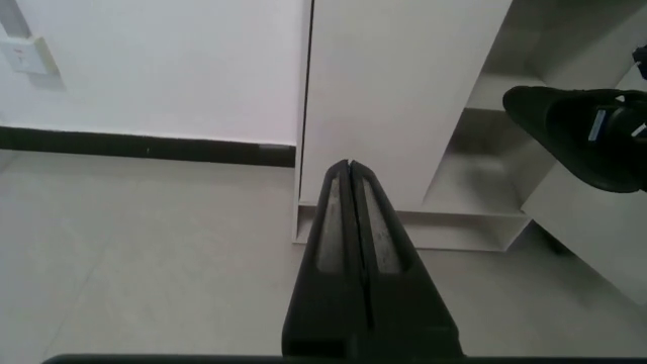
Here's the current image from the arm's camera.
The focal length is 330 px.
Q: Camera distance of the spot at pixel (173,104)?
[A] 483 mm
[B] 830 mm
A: [B] 830 mm
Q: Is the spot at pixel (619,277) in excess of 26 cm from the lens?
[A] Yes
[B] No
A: [A] Yes
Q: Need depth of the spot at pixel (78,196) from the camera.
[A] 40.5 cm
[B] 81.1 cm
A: [B] 81.1 cm
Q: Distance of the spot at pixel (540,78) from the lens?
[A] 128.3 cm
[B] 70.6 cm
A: [B] 70.6 cm
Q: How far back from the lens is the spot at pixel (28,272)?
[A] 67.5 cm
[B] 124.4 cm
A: [A] 67.5 cm
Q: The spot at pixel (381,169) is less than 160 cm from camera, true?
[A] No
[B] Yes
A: [B] Yes
